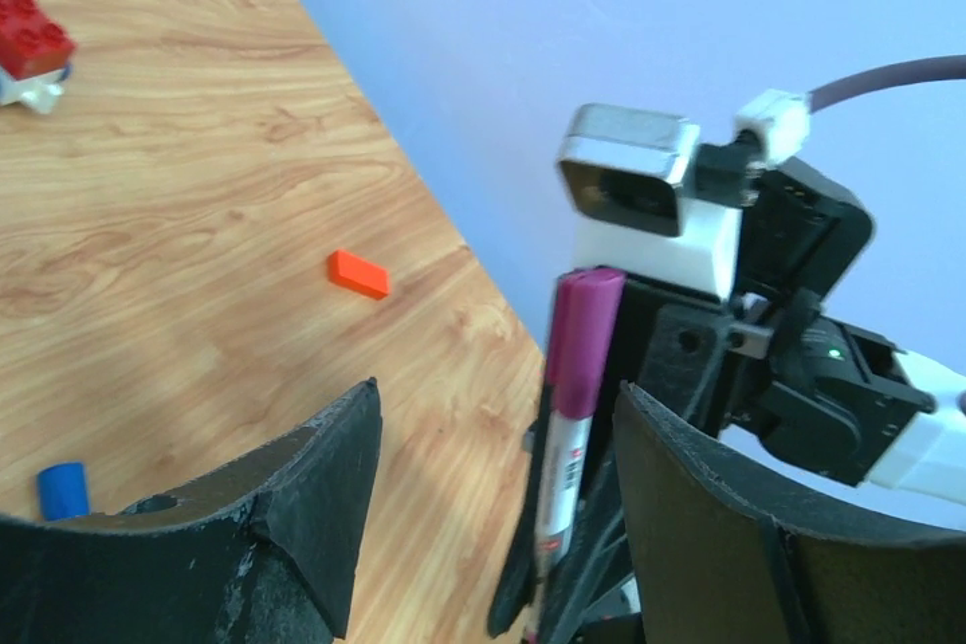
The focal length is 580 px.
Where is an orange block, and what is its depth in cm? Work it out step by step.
Position in the image: (353, 274)
Edges: (328, 263), (388, 285)
Size in the image = √((388 − 328)² + (285 − 263)²) = 64 px
Actual size ≈ 5.2 cm
Distance from the camera = focal length × actual size ÷ size in the image = 580 × 5.2 ÷ 64 = 47.1 cm
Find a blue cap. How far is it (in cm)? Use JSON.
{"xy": [61, 482], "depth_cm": 24.1}
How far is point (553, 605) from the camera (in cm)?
18.1
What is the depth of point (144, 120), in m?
0.376
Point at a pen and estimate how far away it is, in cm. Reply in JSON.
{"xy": [570, 430], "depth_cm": 18.6}
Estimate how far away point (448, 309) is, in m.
0.558
